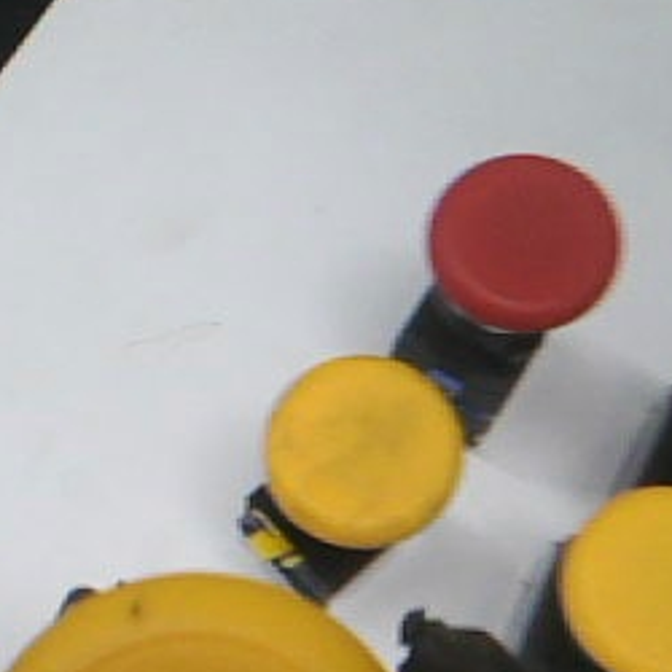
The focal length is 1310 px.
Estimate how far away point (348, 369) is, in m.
0.252
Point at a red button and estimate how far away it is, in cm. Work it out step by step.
Location: (522, 232)
Edge pixels: (431, 243), (619, 243)
Apparent span = 619 - 431 = 188 px
Actual span ~ 3.7 cm
Depth = focal length * actual span / apparent span = 1310 * 3.7 / 188 = 25.8 cm
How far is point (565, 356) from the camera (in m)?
0.330
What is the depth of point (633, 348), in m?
0.330
